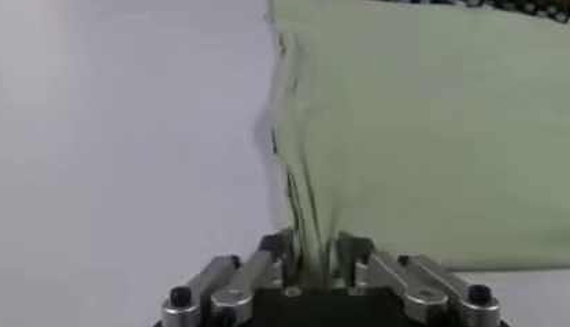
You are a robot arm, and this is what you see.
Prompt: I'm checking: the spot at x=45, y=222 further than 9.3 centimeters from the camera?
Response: Yes.

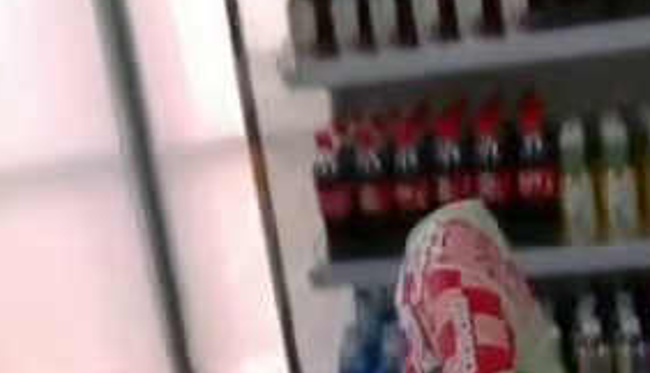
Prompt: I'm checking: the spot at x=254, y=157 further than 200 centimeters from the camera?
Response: No.

